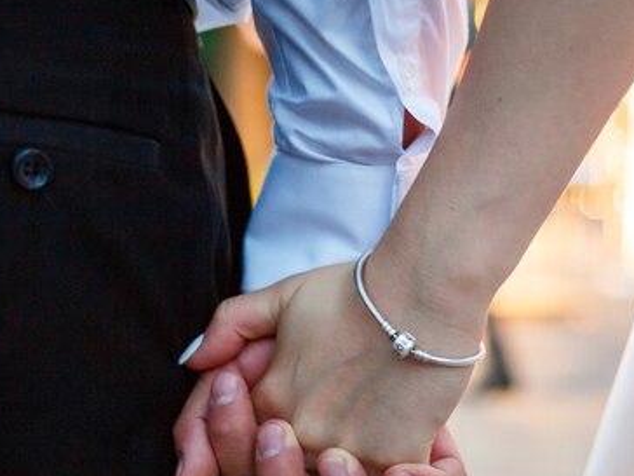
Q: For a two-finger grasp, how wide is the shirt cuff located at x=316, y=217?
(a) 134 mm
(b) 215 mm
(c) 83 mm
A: c
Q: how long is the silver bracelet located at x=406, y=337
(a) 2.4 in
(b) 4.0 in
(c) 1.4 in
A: a
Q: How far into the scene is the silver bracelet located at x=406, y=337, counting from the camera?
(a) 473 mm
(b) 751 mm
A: b
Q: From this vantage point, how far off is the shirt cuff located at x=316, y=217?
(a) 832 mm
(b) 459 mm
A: a
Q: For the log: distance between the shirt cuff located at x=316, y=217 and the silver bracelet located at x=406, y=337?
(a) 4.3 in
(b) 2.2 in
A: a
